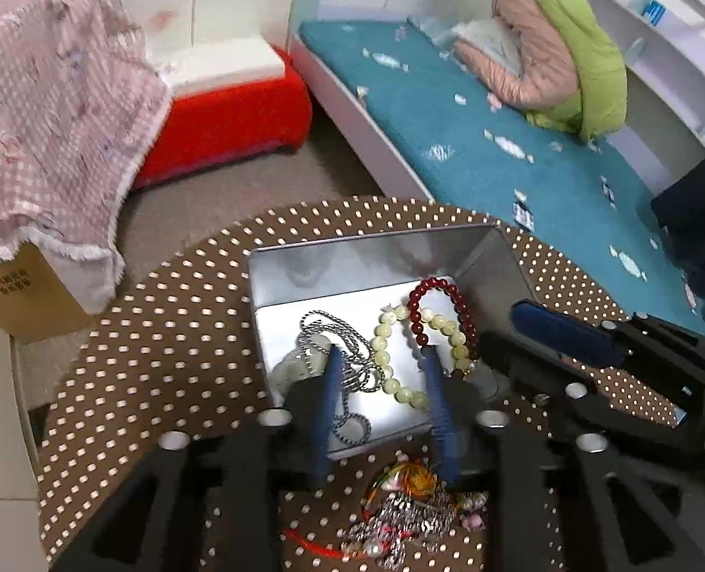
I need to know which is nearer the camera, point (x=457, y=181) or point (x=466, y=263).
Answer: Point (x=466, y=263) is the nearer one.
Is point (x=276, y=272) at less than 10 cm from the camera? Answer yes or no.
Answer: No
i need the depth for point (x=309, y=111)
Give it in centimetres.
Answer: The camera is 108.2 cm from point (x=309, y=111).
